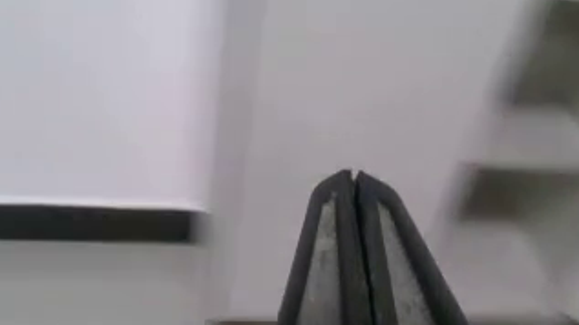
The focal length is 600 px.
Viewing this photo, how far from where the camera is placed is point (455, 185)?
569mm

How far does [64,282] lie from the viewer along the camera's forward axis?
802 mm

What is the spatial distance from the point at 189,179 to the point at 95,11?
26.4 centimetres

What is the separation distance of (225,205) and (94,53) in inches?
11.28

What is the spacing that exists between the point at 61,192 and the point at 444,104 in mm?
557

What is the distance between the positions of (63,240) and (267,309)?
0.36 meters

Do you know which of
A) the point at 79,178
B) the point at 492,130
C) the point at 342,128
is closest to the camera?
the point at 342,128

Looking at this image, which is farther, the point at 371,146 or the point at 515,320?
the point at 515,320

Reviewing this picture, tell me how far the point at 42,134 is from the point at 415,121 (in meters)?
0.49

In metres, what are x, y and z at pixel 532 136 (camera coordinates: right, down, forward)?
(0.280, -0.030, 0.673)

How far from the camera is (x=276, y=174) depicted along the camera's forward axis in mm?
526

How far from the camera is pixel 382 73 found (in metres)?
0.47

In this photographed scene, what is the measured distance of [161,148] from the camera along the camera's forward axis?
798 mm

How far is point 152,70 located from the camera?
2.377 feet

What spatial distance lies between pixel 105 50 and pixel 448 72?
41.0cm

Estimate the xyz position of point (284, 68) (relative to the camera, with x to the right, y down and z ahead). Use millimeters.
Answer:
(-4, -71, 458)

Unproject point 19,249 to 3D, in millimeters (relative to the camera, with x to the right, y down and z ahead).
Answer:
(-381, 123, 827)

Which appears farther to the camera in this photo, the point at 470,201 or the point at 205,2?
the point at 470,201

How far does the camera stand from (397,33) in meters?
0.46

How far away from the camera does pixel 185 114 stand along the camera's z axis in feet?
2.53

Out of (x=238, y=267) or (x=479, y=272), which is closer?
(x=238, y=267)

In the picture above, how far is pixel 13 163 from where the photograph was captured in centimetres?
78.0

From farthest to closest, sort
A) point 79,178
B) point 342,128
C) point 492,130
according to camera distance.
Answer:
point 79,178, point 492,130, point 342,128
